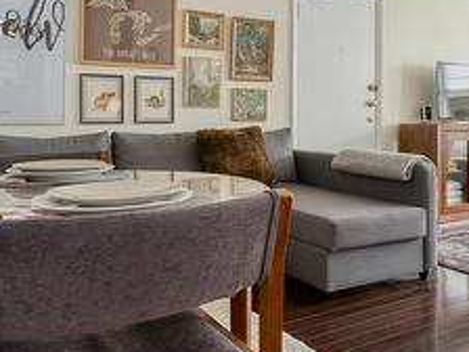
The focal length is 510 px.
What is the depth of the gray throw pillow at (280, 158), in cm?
363.3
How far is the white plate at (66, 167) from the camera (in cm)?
139.9
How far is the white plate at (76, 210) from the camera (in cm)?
94.9
